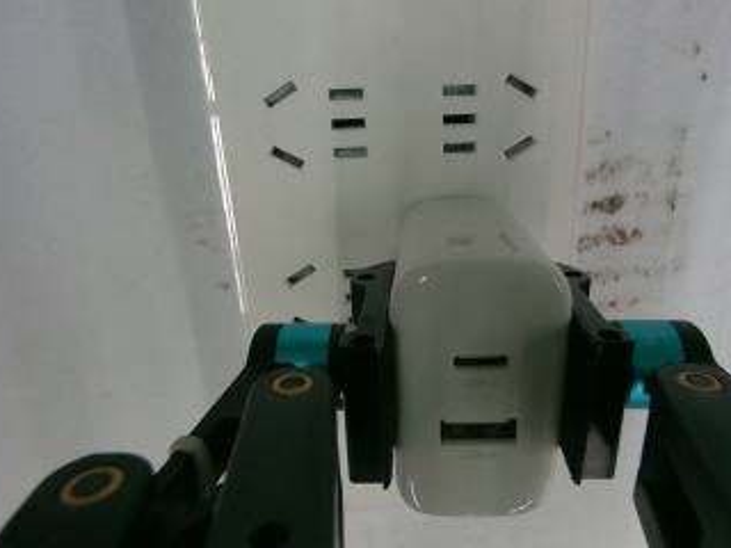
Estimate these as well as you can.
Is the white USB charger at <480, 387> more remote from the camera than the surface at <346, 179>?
no

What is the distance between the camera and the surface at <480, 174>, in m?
0.116 m

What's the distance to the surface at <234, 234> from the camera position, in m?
0.122 m

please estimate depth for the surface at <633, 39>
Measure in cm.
13.2 cm

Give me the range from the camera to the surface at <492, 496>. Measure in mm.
87 mm

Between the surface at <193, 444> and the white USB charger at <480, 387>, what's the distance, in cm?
4.4 cm

